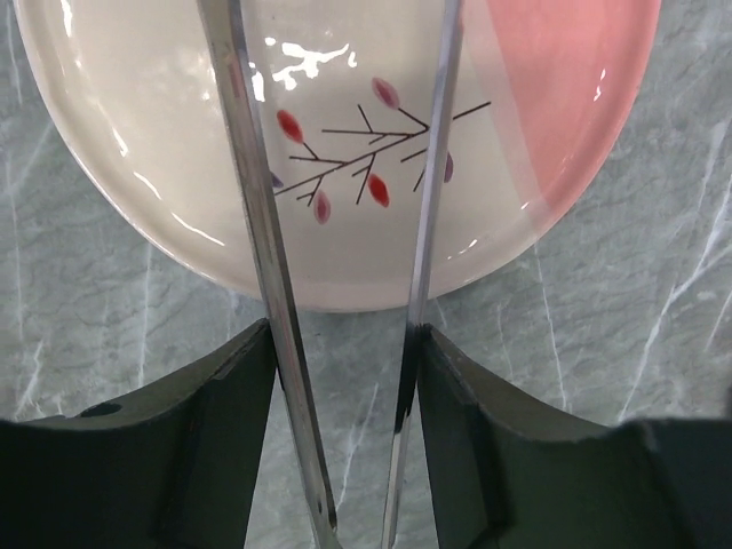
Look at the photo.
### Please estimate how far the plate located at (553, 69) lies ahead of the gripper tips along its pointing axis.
~7.8 centimetres

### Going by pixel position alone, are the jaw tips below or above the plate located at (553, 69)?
below

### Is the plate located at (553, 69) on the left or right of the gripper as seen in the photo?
right

